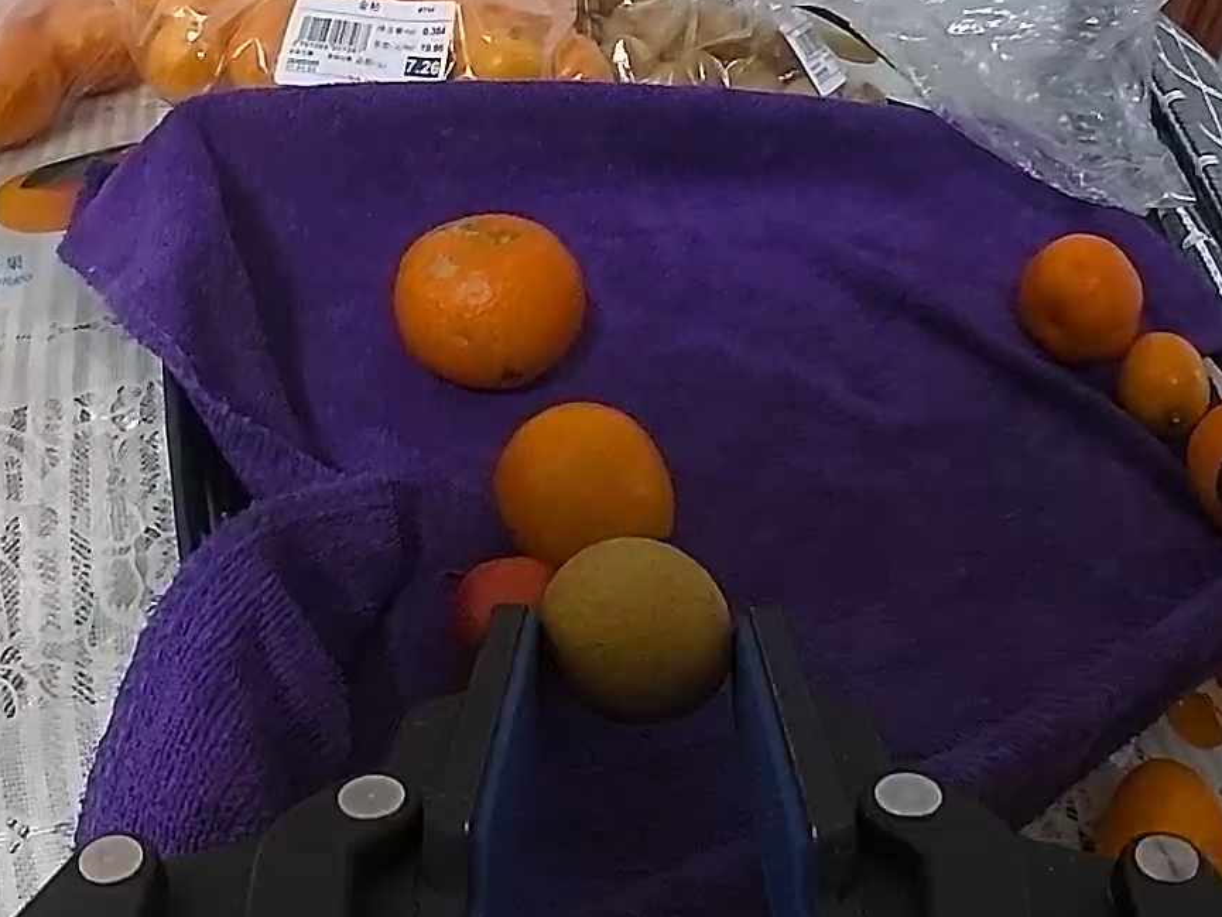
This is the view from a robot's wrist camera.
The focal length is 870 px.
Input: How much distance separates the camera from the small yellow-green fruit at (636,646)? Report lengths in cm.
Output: about 11.1 cm
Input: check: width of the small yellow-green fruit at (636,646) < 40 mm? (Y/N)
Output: Y
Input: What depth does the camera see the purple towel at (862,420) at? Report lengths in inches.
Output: about 8.5 in
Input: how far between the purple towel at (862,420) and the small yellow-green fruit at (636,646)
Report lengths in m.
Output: about 0.122 m
